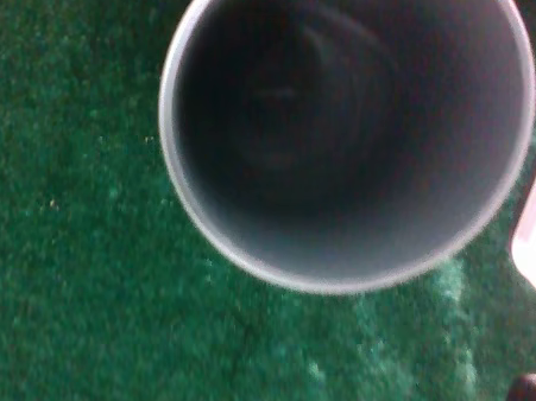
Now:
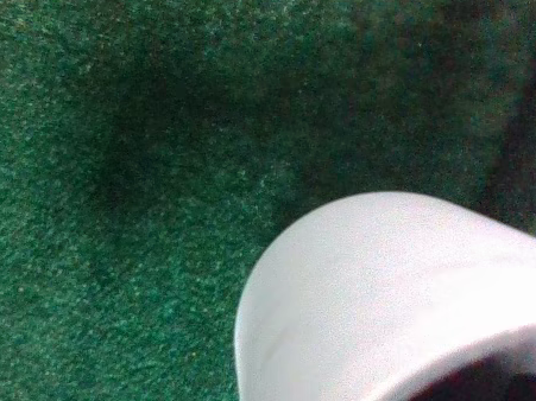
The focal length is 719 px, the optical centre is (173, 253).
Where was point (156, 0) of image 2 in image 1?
out of view
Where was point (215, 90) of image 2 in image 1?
out of view
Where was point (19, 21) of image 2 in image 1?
out of view
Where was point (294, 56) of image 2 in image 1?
out of view
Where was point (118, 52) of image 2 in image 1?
out of view
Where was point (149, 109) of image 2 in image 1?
out of view
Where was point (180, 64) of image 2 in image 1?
out of view
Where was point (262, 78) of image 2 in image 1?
out of view
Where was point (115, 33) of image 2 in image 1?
out of view
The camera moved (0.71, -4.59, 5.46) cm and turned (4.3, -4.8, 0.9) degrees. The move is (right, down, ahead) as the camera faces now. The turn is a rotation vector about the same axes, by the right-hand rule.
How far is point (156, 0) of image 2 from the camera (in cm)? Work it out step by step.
In image 1: out of view, so can't triangulate
Depth ≈ 17.5 cm
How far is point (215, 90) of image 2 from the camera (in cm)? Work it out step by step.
In image 1: out of view, so can't triangulate
Depth ≈ 17.7 cm
